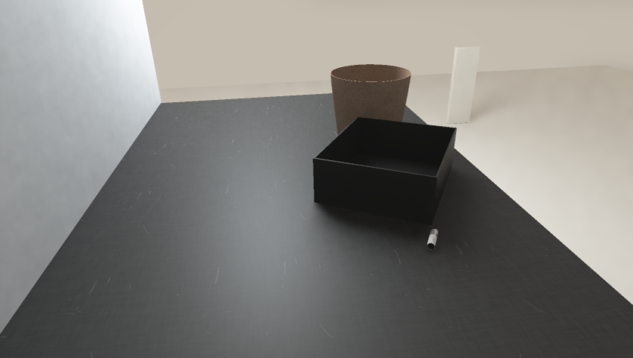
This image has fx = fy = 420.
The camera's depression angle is 27°.
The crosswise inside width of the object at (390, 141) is 9.9 inches.
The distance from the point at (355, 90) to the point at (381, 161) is 8.0 inches.
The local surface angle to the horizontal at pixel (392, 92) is 84°.
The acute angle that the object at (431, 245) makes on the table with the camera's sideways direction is 69°.
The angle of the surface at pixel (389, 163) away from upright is 90°.
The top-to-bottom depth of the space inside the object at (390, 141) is 4.1 inches.
